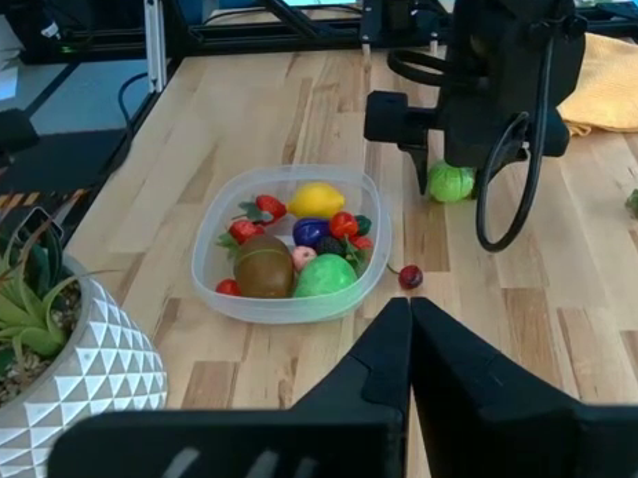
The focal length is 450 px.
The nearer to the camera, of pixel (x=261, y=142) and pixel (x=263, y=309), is pixel (x=263, y=309).
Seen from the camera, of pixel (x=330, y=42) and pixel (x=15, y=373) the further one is pixel (x=330, y=42).
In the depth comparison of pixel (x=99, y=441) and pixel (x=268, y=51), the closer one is pixel (x=99, y=441).
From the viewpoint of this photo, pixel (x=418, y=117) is 15 inches away.
